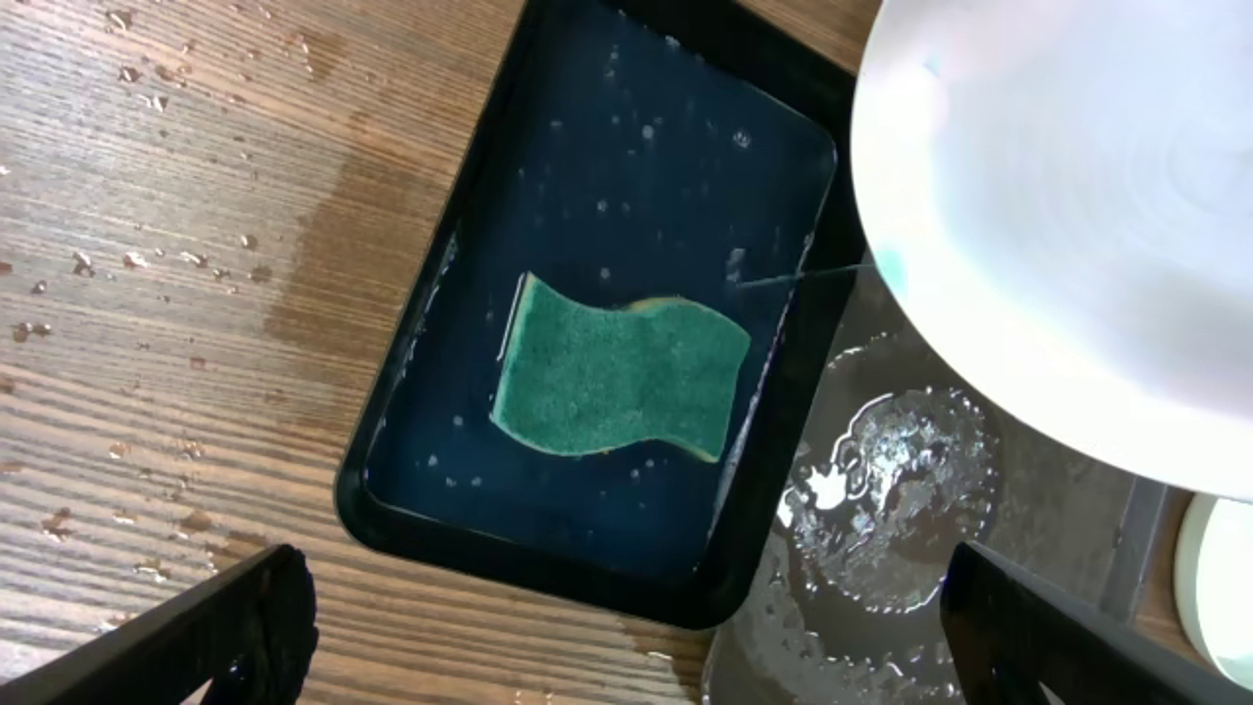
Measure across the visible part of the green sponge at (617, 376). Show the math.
Physical size ≈ 10.6 cm
Edge pixels: (506, 358), (733, 395)
Size in pixels = √((733 - 506)² + (395 - 358)²) = 230 px
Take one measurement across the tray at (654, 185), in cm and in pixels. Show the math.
Physical size ≈ 19.0 cm
Edge pixels: (435, 236), (821, 367)
Size in pixels = √((821 - 435)² + (367 - 236)²) = 408 px
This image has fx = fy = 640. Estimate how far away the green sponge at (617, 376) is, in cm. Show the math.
Depth = focal length · physical size / size in pixels = 640 · 10.6 / 230 = 29.5 cm
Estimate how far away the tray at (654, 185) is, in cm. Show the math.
Depth = focal length · physical size / size in pixels = 640 · 19.0 / 408 = 29.8 cm
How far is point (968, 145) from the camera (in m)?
0.188
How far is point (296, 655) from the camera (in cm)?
9.3
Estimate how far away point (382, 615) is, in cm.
28.0
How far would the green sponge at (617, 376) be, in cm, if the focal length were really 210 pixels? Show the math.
Depth = focal length · physical size / size in pixels = 210 · 10.6 / 230 = 9.7 cm
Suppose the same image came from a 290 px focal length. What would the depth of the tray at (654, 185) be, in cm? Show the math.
Depth = focal length · physical size / size in pixels = 290 · 19.0 / 408 = 13.5 cm
